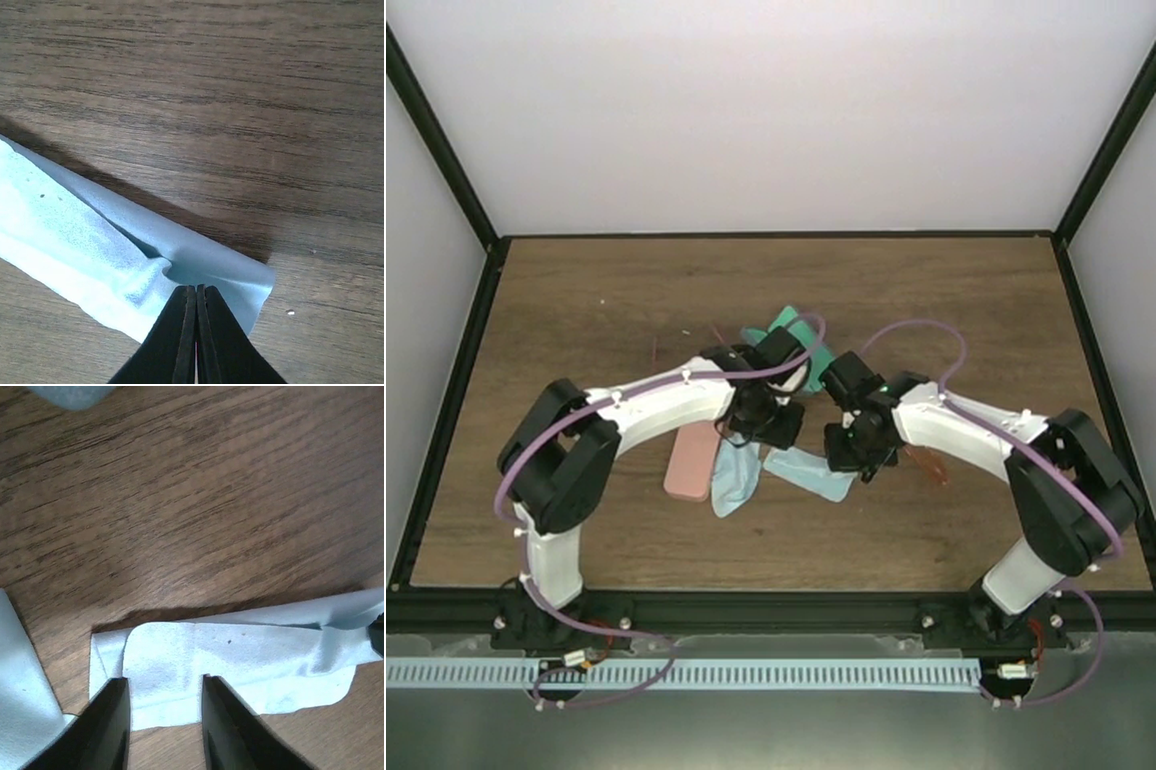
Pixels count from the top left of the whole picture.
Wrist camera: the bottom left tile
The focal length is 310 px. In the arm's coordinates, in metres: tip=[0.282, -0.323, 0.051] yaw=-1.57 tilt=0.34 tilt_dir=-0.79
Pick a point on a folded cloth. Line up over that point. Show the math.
Folded cloth: at (249, 654)
Going straight down, the gripper lands at: (144, 648)
Gap right in the picture ≈ 0.046 m
Gap up in the picture ≈ -0.006 m
Picture right, in the arm's axes = (cos(yaw), sin(yaw)) = (cos(-1.57), sin(-1.57)) = (0.001, -1.000)
Picture up, in the arm's axes = (-sin(yaw), cos(yaw)) = (1.000, 0.001)
Move = gap right · picture right + gap up · picture up = 0.046 · (0.001, -1.000) + (-0.006) · (1.000, 0.001) = (-0.006, -0.046) m
Target = tip + move = (0.282, -0.323) + (-0.006, -0.046) = (0.276, -0.369) m
Length of the move = √((-0.006)² + (-0.046)²) = 0.046 m
Already lined up (within 0.02 m)? 0.046 ≥ 0.02, so no
